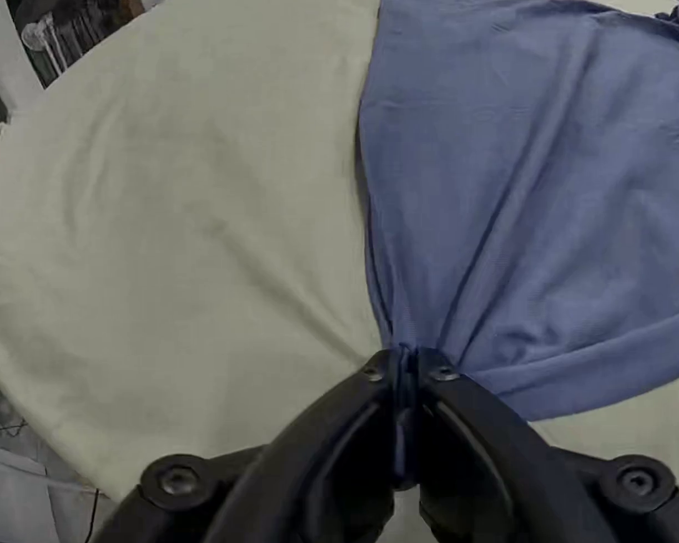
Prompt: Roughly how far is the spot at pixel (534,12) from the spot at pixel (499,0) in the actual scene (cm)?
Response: The vector from the spot at pixel (534,12) to the spot at pixel (499,0) has a length of 4.5 cm.

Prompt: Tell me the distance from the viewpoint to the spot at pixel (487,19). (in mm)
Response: The spot at pixel (487,19) is at a depth of 220 mm.

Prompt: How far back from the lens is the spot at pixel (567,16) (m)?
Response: The z-distance from the camera to the spot at pixel (567,16) is 0.207 m.

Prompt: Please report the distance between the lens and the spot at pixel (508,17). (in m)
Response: The camera is separated from the spot at pixel (508,17) by 0.216 m.

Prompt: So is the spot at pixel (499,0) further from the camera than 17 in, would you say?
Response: nope

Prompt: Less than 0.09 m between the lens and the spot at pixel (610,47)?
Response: nope

